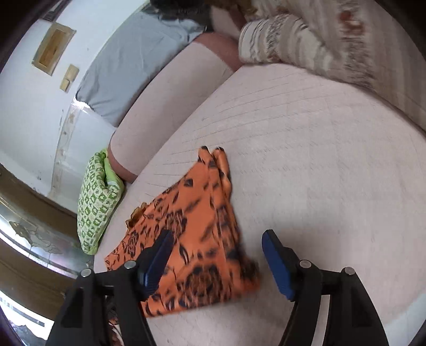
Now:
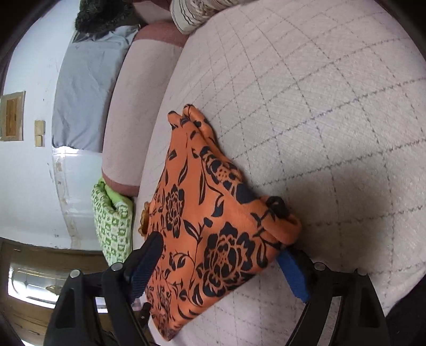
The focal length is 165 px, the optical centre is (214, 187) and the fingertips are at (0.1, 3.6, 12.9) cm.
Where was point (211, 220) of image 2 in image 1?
[203, 257]
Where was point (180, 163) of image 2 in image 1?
[193, 196]
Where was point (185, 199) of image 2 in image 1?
[186, 228]
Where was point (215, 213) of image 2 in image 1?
[208, 254]
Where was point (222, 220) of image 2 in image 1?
[211, 262]
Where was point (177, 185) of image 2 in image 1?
[182, 212]
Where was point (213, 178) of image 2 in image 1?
[218, 232]
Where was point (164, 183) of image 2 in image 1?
[171, 201]
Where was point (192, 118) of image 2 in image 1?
[218, 164]
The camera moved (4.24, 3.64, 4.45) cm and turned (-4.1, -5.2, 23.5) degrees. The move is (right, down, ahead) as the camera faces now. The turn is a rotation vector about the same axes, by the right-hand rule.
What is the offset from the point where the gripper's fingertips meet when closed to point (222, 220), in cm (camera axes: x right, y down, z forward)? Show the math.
Match in image 1: (211, 262)
Lens distortion: too large to triangulate
Depth by eye ≈ 14.1 cm
Right of the camera = (x - centre x) × depth / focal length = (222 - 214) × 14.1 / 165 = 0.7 cm
Down from the camera = (y - centre y) × depth / focal length = (220 - 187) × 14.1 / 165 = 2.8 cm
Offset = (right, down, depth) - fingertips = (0.7, 2.8, 14.1) - (0.1, 3.6, 12.9) = (0.6, -0.8, 1.2) cm
If I closed now, would that point be between the fingertips? maybe
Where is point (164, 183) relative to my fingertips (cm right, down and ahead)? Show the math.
Match in image 1: (171, 201)
Lens distortion: small
Corrected for the turn = (171, 201) rotated by (4.1, 5.2, -23.5) degrees = (193, 202)
Shift in x = 193 - 164 = 29 px
Pixels from centre = 193 - 214 = -21 px
Depth = (focal length × move right - pixels from centre × move ahead) / shift = (165 × 4.24 - (-21) × 4.45) / 29 = (699.6 - (-93.45)) / 29 = 793.05 / 29 = 27.3 cm
Right of the camera ≈ -8.6 cm
Down from the camera ≈ -0.6 cm
Offset = (right, down, depth) - fingertips = (-8.6, -0.6, 27.3) - (0.1, 3.6, 12.9) = (-8.7, -4.2, 14.4) cm
If I closed now, would that point be between the fingertips? no
